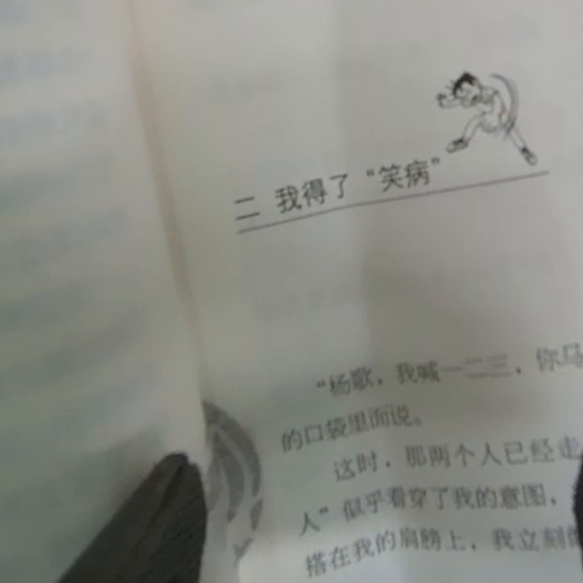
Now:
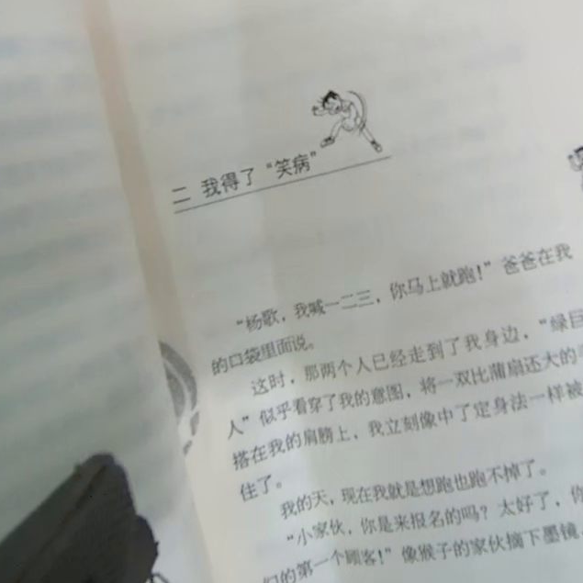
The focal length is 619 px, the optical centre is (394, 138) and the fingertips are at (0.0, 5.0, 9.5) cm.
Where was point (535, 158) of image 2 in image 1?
out of view
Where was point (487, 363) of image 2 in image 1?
out of view
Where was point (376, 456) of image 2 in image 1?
[501, 574]
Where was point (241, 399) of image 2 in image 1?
[319, 485]
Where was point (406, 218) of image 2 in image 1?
[565, 259]
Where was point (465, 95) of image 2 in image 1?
out of view
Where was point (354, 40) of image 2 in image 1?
[504, 1]
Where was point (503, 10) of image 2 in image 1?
out of view
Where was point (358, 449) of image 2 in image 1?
[476, 562]
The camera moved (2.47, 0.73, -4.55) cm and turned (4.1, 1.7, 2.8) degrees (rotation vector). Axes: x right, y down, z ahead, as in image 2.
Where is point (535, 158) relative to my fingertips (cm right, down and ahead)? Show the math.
Same point in image 1: out of view, so can't triangulate
Estimated depth ≈ 15.2 cm
Right of the camera = (x − centre x) × depth / focal length = (535 − 394) × 15.2 / 619 = 3.5 cm
Down from the camera = (y − centre y) × depth / focal length = (158 − 138) × 15.2 / 619 = 0.5 cm
From the fingertips = (right, down, depth) − fingertips = (3.5, 0.5, 15.2) − (0.0, 5.0, 9.5) = (3.5, -4.5, 5.7) cm
Would the fingertips close on that exact spot? no
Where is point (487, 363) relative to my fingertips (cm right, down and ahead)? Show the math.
Same point in image 1: out of view, so can't triangulate
Estimated depth ≈ 15.4 cm
Right of the camera ≈ 2.3 cm
Down from the camera ≈ 5.2 cm
From the fingertips = (right, down, depth) − fingertips = (2.3, 5.2, 15.4) − (0.0, 5.0, 9.5) = (2.3, 0.2, 5.9) cm
Would the fingertips close on that exact spot? no
